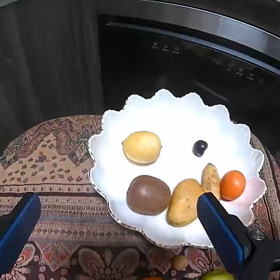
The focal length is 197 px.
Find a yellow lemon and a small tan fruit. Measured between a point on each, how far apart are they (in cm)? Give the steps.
Yellow lemon: at (141, 147), depth ≈ 30.5 cm
Small tan fruit: at (179, 262), depth ≈ 21.5 cm
Gap in the image plane ≈ 16.0 cm
Depth gap = 30.5 - 21.5 = 9.0 cm
Straight-line distance = √(gap in the image plane² + depth gap²) = √(16.0² + 9.0²) = 18.4 cm
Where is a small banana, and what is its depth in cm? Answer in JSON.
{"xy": [211, 182], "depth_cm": 27.7}
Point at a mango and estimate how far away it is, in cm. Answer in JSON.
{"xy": [183, 203], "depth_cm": 25.1}
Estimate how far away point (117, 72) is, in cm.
56.9
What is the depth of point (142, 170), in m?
0.328
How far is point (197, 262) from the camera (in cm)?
22.5
